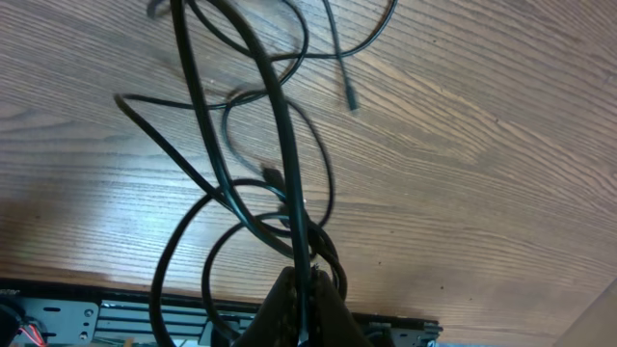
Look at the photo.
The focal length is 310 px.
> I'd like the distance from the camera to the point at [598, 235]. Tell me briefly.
About 59.7 cm.
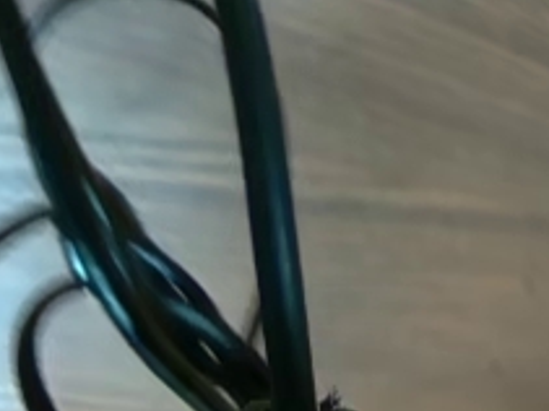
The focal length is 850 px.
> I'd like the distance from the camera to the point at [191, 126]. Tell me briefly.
About 36.9 cm.
